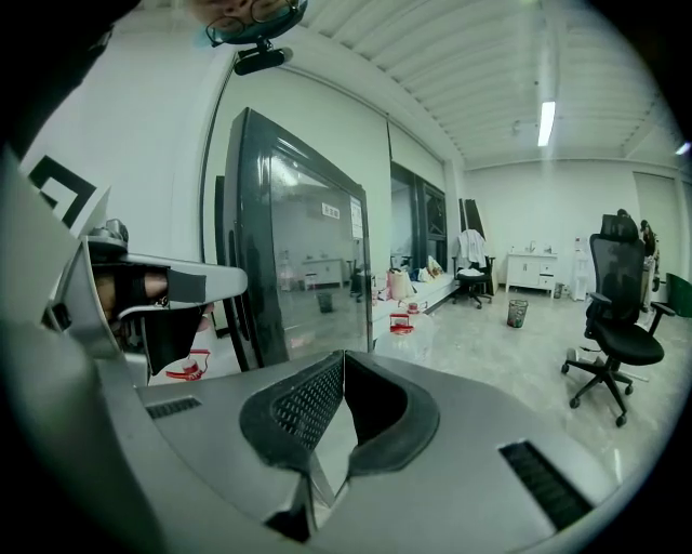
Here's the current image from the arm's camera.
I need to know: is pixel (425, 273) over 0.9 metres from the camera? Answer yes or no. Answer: Yes
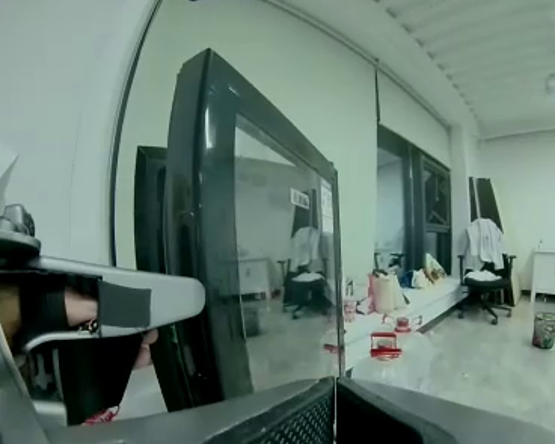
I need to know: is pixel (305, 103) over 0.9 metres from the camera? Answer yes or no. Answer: Yes
